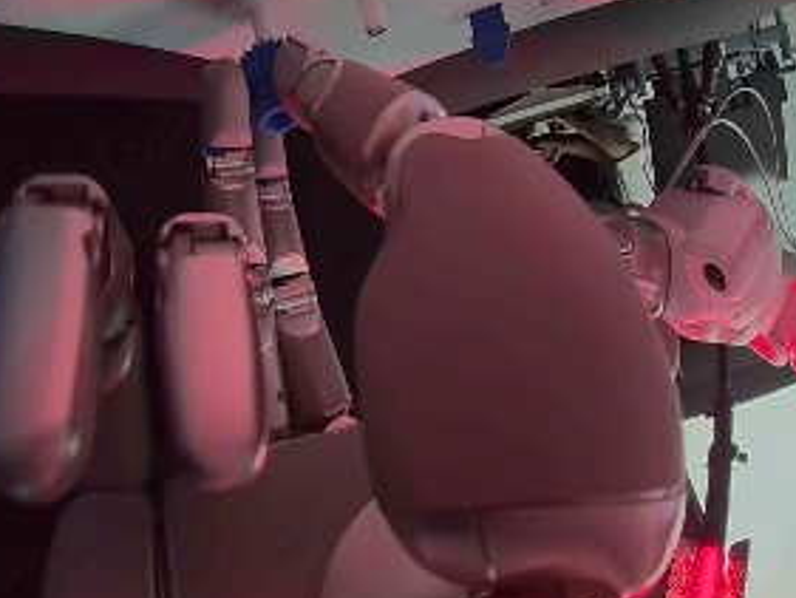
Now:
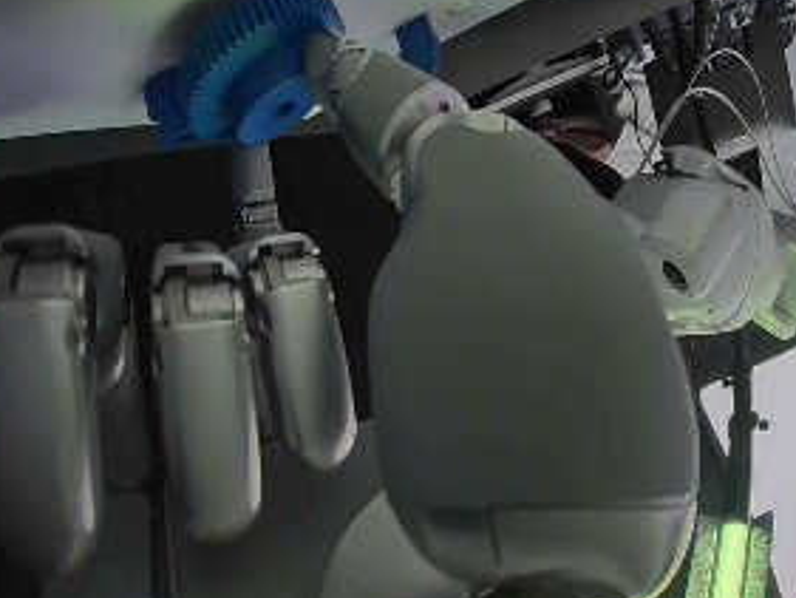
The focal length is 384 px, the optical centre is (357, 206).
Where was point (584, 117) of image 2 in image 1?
[583, 142]
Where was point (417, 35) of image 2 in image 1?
[492, 22]
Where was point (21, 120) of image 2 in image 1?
[99, 15]
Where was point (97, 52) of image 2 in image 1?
out of view
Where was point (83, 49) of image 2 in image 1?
out of view
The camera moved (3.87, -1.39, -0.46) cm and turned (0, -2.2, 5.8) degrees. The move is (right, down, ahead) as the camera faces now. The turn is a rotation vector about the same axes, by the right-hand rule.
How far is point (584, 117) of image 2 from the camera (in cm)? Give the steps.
Match in image 1: (583, 142)
Lens distortion: too large to triangulate
Depth by eye ≈ 167.1 cm
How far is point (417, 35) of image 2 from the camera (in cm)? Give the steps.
Match in image 1: (492, 22)
Lens distortion: too large to triangulate
Depth by eye ≈ 19.0 cm
